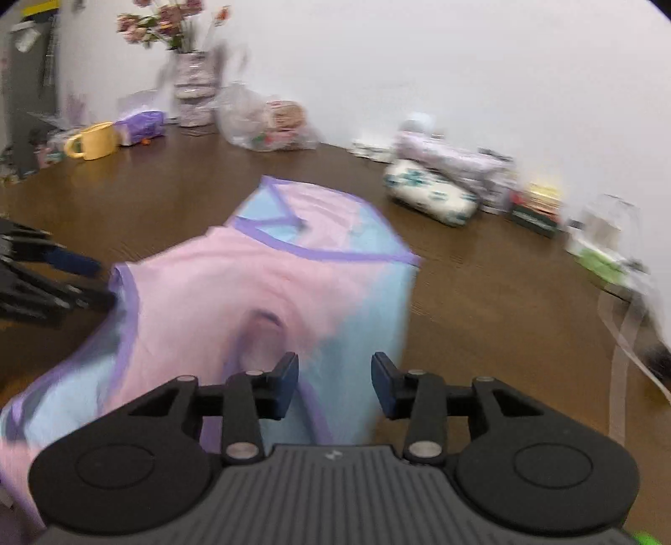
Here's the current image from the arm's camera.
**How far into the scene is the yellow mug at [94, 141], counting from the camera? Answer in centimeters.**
53.6 cm

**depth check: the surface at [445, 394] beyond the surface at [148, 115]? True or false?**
false

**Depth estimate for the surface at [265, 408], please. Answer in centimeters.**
9.1 cm

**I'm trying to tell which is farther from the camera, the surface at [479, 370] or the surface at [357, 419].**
the surface at [479, 370]

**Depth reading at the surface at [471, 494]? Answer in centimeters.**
4.0 cm

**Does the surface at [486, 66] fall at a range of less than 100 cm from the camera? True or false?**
true

